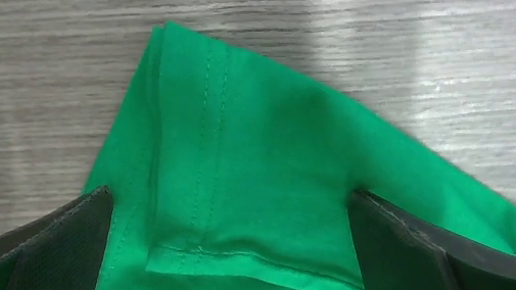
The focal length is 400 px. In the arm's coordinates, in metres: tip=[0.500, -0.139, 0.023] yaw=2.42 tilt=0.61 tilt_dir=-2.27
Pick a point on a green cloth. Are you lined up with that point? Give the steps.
Green cloth: pixel (232, 160)
Where the gripper would land if it went straight down: (234, 197)
Gap right in the image ≈ -0.001 m
Gap up in the image ≈ 0.014 m
Image right, in the arm's axes = (cos(yaw), sin(yaw)) = (cos(2.42), sin(2.42)) = (-0.751, 0.661)
Image up, in the arm's axes = (-sin(yaw), cos(yaw)) = (-0.661, -0.751)
Move = gap right × image right + gap up × image up = -0.001 × (-0.751, 0.661) + 0.014 × (-0.661, -0.751) = (-0.009, -0.011) m
Goal = tip + move = (0.500, -0.139) + (-0.009, -0.011) = (0.491, -0.150) m
Length of the move = √((-0.009)² + (-0.011)²) = 0.014 m
Lined up (within 0.02 m)? 0.014 < 0.02, so yes
